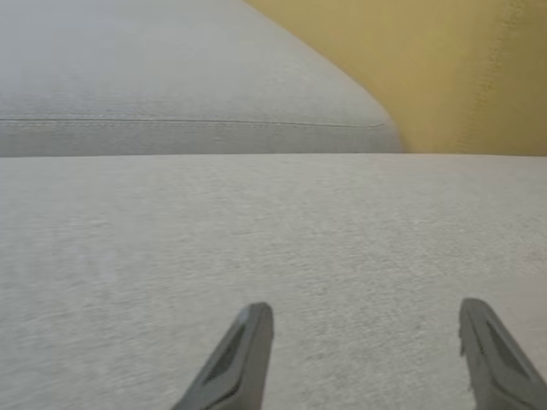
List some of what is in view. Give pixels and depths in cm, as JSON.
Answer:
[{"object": "yellow cushion", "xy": [439, 21], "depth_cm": 61.9}]

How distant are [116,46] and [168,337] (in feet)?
1.560

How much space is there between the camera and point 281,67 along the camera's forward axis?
2.087 ft

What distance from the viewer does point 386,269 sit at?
235 millimetres

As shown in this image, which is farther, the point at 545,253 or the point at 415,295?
the point at 545,253

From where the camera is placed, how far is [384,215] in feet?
0.950

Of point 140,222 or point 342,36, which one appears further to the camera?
point 342,36

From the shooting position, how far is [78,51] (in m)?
0.555

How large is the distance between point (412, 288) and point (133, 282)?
0.127m

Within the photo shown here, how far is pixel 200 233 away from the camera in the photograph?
0.250 m

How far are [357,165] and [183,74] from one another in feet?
0.871

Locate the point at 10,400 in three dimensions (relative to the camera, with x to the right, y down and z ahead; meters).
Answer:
(-0.083, 0.062, 0.156)

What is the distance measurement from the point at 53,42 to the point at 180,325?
1.566 ft

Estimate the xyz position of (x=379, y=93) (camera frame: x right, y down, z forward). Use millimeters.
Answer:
(164, -171, 743)

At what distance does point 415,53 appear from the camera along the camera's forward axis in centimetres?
66.4

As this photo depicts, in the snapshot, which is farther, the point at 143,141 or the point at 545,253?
the point at 143,141

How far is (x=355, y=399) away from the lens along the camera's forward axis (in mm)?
163

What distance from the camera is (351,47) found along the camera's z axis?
2.689 feet
